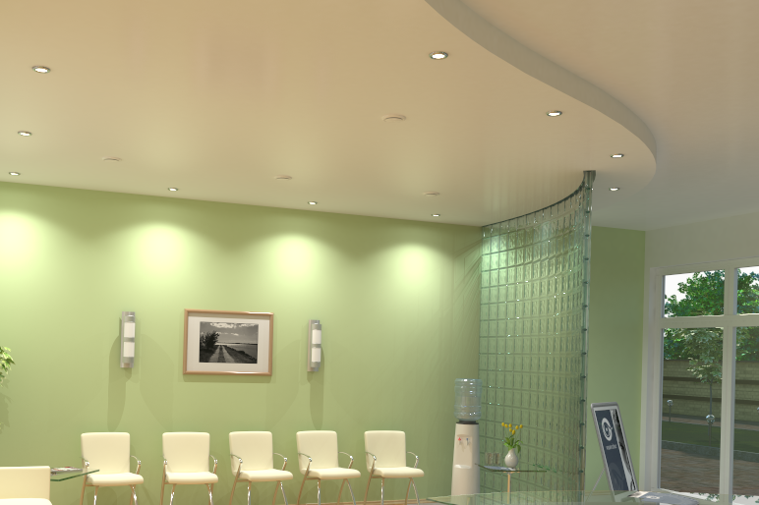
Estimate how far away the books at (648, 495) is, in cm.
386.7
